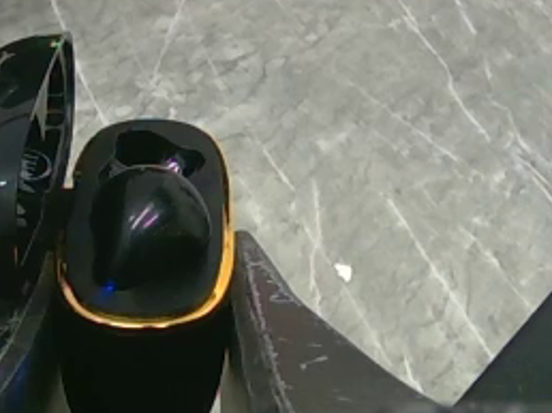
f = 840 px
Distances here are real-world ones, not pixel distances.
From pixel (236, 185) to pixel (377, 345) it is 3.9 in.
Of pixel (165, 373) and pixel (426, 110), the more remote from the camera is pixel (426, 110).
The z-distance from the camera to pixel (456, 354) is 15.1 in.
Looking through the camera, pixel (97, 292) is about 4.1 in away.
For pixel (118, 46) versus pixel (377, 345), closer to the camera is pixel (377, 345).
